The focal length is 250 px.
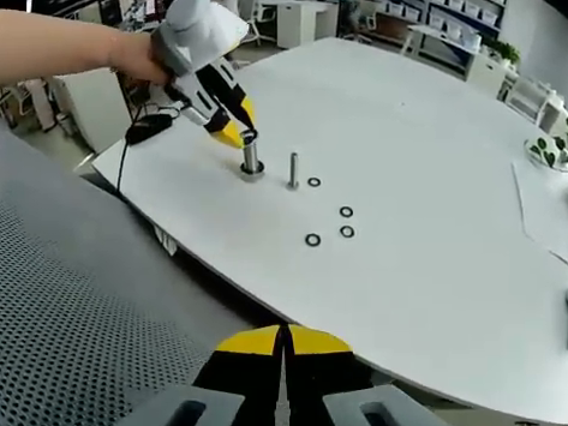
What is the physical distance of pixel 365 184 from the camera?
14.75 inches

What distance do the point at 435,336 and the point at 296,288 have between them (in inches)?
6.96

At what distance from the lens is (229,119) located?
0.284m

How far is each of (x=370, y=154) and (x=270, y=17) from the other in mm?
3983

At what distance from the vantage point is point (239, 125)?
47.8 cm

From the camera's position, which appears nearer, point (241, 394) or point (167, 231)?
point (241, 394)

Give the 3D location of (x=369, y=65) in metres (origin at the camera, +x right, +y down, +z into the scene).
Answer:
(0.306, -0.521, 0.753)

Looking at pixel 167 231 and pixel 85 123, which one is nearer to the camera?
pixel 167 231

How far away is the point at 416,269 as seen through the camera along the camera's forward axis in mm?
284

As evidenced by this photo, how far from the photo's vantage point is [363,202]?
0.352 meters

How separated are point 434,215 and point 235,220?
0.956ft

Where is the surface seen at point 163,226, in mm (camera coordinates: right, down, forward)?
(-167, 18, 325)

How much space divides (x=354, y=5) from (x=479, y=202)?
482.6cm

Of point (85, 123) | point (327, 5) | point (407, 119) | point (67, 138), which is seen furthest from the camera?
point (327, 5)

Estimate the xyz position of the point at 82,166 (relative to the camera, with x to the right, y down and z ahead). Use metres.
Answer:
(-1.791, -0.430, 1.710)

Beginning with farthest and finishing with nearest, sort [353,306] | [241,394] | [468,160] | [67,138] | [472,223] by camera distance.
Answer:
1. [67,138]
2. [468,160]
3. [472,223]
4. [353,306]
5. [241,394]

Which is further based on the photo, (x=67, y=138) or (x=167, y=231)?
(x=67, y=138)

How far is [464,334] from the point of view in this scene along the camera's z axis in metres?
0.225

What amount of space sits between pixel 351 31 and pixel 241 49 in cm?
202.2

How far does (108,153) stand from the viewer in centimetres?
44.8

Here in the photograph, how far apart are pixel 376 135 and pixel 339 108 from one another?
4.59 inches

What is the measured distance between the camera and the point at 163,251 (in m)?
0.323

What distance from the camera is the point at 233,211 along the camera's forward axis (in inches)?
13.43
